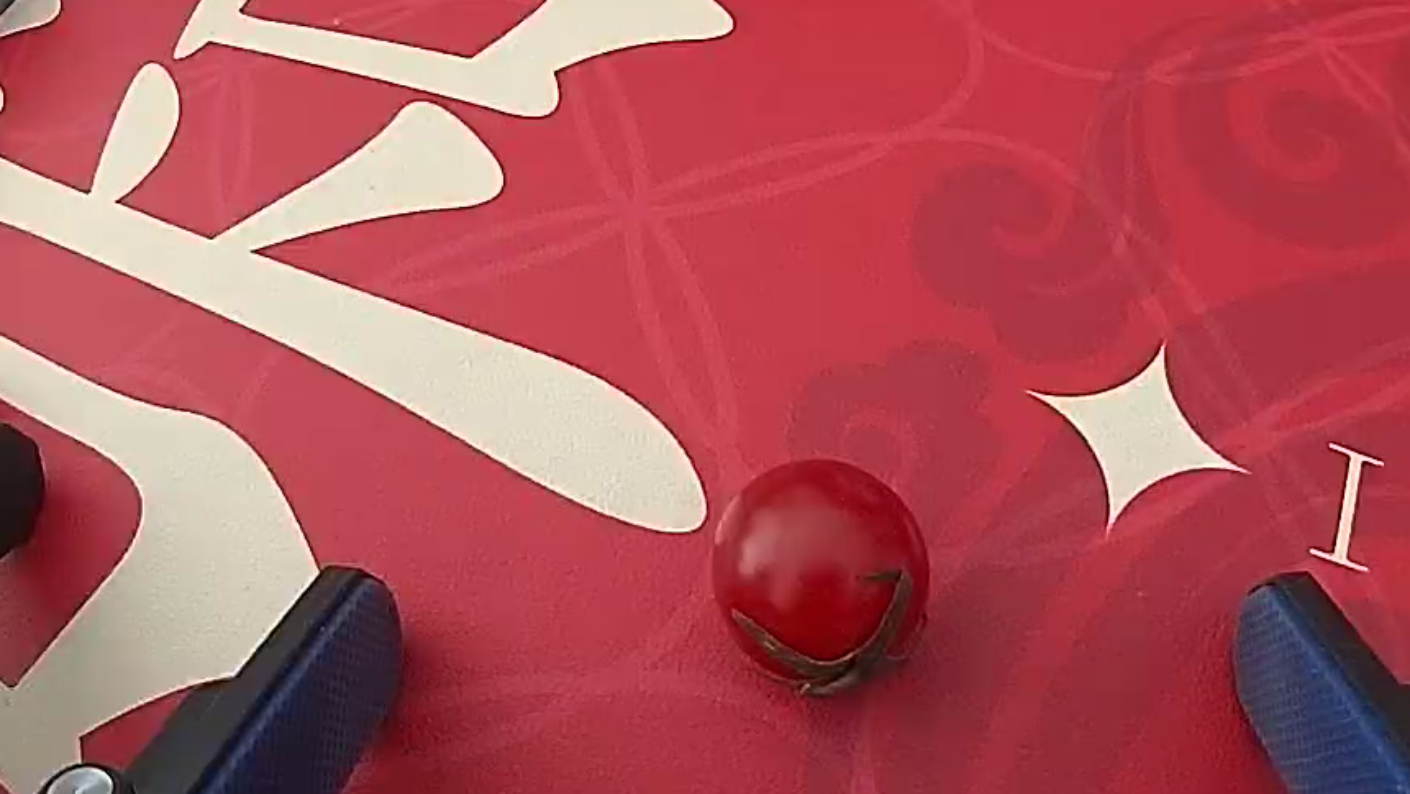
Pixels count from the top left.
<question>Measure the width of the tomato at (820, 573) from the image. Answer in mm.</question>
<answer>22</answer>
